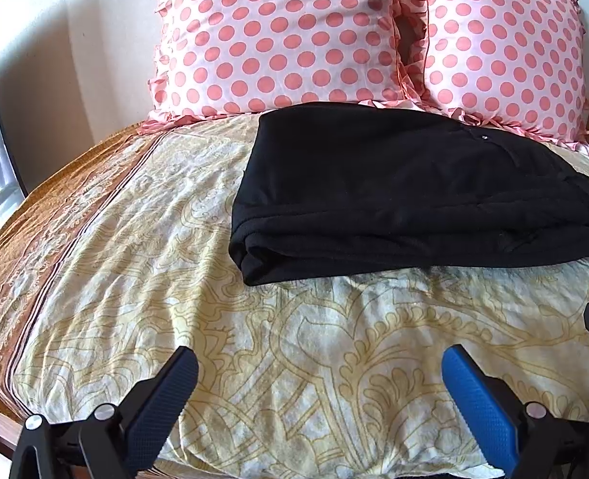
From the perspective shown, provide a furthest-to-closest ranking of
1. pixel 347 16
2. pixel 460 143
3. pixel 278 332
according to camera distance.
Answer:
pixel 347 16
pixel 460 143
pixel 278 332

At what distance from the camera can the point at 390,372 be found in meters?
0.116

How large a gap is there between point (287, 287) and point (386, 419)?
0.089 metres

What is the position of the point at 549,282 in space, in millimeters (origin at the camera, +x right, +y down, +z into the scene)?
(173, 25, 145)

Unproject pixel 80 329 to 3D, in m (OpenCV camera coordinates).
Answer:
(-0.141, 0.053, 0.149)

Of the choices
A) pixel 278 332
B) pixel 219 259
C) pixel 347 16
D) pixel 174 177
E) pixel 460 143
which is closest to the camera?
pixel 278 332

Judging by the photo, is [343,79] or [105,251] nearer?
[105,251]

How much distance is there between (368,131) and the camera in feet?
0.859

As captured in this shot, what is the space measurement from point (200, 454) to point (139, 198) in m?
0.254

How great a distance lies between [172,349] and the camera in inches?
5.33

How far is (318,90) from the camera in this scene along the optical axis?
1.455 feet

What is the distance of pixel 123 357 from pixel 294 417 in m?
0.098

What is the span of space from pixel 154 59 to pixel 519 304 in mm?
707

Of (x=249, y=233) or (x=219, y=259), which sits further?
(x=219, y=259)

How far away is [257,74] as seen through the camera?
43.7cm

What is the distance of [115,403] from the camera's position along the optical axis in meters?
0.111

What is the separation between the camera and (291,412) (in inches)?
4.25

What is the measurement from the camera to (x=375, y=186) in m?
0.199

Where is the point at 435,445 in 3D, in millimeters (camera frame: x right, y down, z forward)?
(56, 83, 88)

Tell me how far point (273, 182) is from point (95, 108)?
2.356 feet

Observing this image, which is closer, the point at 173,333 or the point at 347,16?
the point at 173,333

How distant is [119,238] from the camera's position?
8.72 inches

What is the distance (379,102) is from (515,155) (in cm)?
27.8
